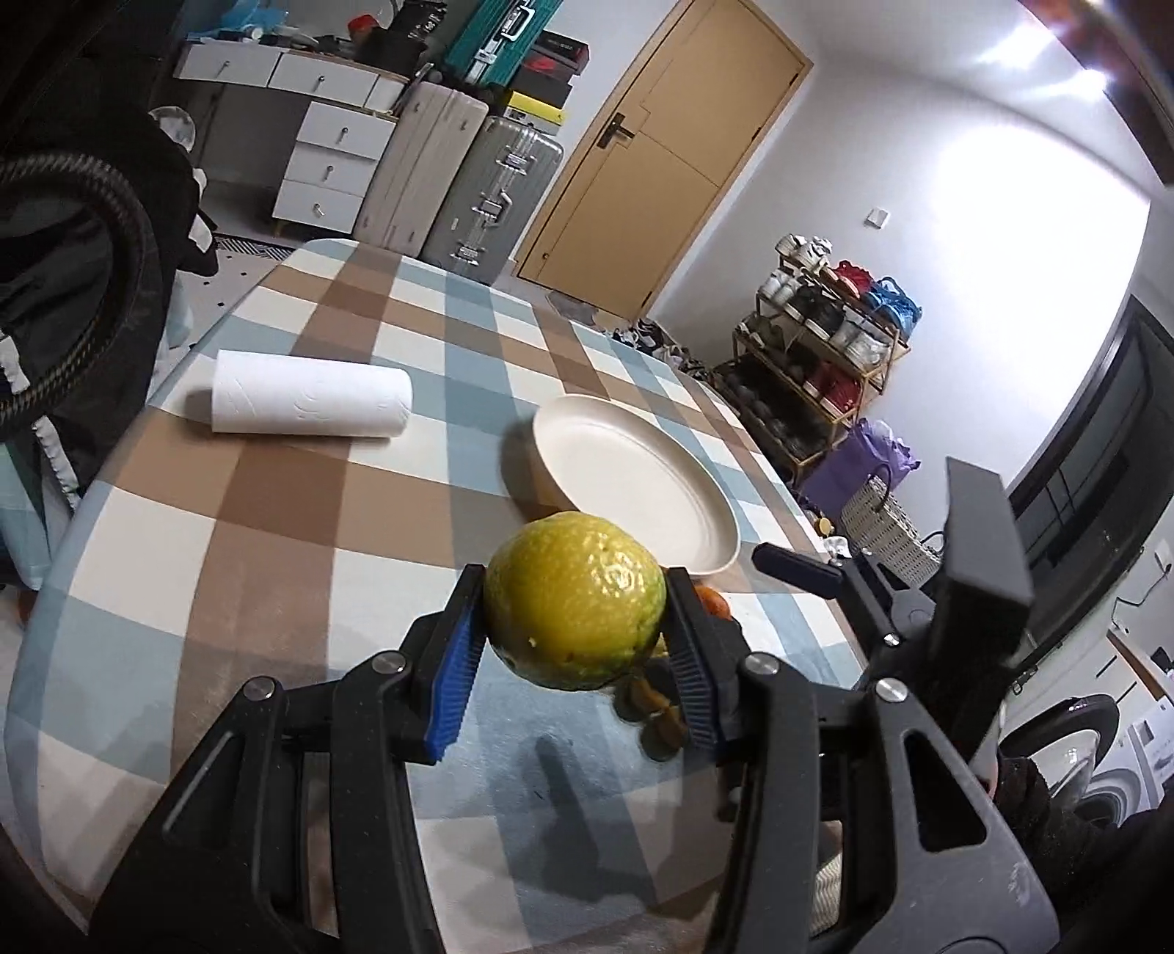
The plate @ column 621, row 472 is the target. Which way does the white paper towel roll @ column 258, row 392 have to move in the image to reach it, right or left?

right

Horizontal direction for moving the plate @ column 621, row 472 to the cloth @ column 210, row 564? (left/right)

left

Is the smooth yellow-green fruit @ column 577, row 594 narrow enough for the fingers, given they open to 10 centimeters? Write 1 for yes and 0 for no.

1

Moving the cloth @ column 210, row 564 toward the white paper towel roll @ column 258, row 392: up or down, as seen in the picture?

up

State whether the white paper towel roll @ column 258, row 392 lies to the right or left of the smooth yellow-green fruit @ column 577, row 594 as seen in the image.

left

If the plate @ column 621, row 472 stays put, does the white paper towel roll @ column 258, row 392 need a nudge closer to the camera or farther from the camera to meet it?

farther

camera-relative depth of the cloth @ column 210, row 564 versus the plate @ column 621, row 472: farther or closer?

closer

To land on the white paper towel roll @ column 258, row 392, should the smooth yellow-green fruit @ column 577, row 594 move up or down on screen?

up

